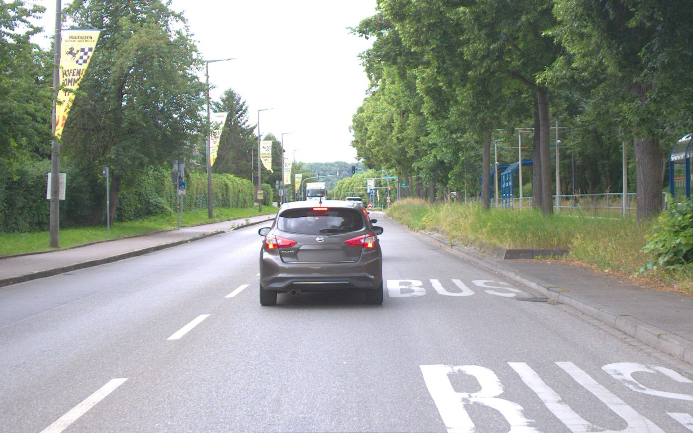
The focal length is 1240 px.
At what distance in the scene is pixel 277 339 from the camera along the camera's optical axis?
13.4 meters

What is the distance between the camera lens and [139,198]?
234ft

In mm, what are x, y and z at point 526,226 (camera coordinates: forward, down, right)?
(29432, 346, 4330)

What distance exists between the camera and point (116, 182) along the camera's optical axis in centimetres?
6153

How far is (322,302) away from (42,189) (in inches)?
1295

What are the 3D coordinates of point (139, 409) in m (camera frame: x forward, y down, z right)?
(9.02, 1.43, -1.50)

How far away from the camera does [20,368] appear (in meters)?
11.9

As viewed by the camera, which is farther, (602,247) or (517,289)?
(602,247)

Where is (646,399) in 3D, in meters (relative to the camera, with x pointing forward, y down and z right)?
(9.38, 1.42, 2.29)

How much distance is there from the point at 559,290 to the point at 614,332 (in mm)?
5329

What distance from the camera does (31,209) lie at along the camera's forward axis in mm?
48282

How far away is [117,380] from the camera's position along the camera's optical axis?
10.7m

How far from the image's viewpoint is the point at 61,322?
1637 centimetres

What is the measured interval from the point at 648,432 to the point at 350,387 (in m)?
2.82

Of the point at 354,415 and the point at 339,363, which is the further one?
the point at 339,363

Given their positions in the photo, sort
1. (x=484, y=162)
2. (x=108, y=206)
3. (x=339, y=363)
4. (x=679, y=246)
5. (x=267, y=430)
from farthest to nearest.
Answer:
(x=108, y=206), (x=484, y=162), (x=679, y=246), (x=339, y=363), (x=267, y=430)

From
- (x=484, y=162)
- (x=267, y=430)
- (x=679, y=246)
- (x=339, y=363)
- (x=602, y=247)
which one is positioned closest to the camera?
(x=267, y=430)

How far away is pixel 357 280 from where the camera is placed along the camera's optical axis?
1673 cm

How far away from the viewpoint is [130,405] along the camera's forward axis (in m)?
9.27

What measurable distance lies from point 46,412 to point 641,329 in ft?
23.7

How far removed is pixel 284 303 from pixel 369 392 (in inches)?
318

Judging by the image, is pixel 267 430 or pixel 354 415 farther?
pixel 354 415

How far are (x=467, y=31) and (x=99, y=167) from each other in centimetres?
2985
